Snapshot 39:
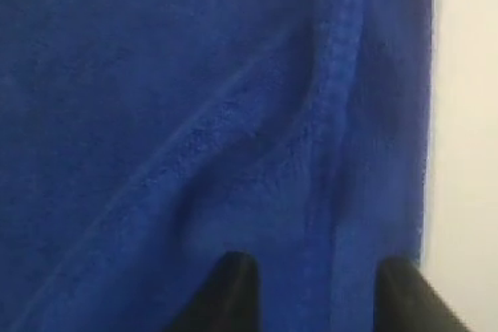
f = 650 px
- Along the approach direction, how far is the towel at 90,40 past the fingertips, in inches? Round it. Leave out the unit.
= 3
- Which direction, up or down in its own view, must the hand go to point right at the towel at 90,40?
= up
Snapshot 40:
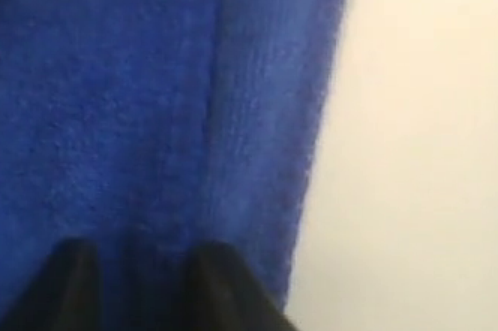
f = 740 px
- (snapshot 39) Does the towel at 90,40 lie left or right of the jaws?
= left
